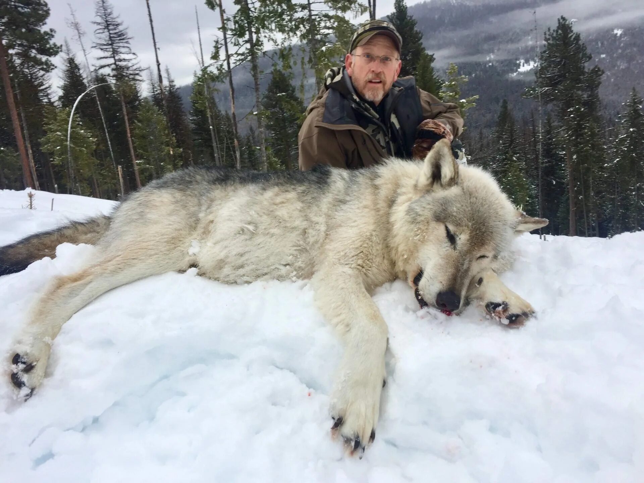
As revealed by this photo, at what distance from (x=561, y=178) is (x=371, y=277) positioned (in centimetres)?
5310

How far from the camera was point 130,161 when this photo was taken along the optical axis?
3731 centimetres

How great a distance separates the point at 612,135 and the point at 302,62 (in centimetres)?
6436

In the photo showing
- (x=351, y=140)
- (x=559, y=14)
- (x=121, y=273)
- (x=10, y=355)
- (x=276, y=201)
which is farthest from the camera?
(x=559, y=14)

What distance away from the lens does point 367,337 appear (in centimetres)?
230

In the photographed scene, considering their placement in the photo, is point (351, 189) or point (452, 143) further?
point (452, 143)

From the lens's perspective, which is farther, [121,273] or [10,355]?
[121,273]

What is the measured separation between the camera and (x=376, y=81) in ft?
16.1

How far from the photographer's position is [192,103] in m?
33.5

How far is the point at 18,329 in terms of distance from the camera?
2.49 meters

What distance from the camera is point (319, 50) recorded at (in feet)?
48.2

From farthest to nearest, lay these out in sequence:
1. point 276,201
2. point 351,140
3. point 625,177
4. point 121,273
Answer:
point 625,177 → point 351,140 → point 276,201 → point 121,273

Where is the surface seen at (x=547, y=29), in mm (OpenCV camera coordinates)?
(20871, -19569, 29891)

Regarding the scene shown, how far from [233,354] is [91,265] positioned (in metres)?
2.00

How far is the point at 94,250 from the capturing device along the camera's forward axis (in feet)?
11.8

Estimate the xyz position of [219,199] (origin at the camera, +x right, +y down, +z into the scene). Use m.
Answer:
(-1.24, -0.51, 3.91)

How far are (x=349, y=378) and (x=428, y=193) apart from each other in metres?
2.04

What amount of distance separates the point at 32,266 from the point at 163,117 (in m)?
35.6

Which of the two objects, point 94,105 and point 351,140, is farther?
point 94,105

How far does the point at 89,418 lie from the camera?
1.92 m

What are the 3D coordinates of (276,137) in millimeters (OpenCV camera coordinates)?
(-4007, -9280, 28734)

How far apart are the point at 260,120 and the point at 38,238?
45.7 feet

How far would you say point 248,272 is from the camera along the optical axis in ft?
11.5
